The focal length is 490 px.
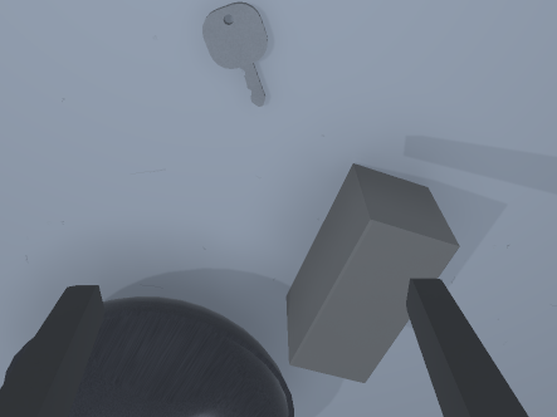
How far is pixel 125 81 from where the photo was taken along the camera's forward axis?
0.673 feet

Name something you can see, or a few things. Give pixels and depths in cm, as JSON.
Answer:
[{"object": "key", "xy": [238, 43], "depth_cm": 19.4}, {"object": "block", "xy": [363, 273], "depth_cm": 20.4}, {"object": "bowl", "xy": [174, 397], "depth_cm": 31.4}]

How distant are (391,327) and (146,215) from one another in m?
0.126

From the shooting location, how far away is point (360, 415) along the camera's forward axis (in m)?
0.333

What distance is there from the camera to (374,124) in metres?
0.218

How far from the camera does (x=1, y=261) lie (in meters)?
0.258

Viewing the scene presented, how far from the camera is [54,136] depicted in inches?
8.61

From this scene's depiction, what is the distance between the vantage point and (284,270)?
0.264 meters

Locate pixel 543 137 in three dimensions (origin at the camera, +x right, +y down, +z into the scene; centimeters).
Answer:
(11.9, -3.2, 22.3)

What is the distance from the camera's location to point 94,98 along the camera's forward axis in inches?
8.24

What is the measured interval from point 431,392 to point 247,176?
0.193m

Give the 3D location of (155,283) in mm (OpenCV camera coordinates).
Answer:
(-67, 40, 268)

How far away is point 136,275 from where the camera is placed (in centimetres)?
26.5
